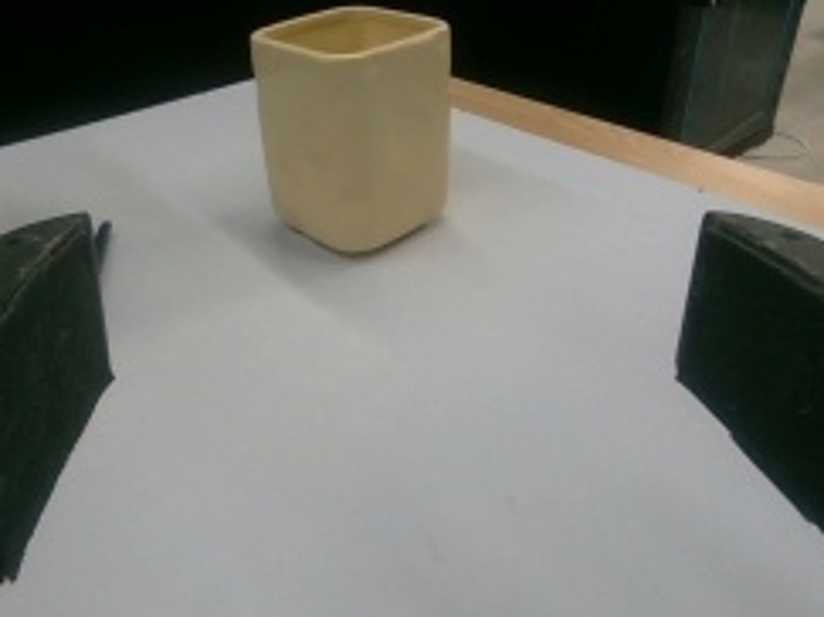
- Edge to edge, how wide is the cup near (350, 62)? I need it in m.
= 0.098
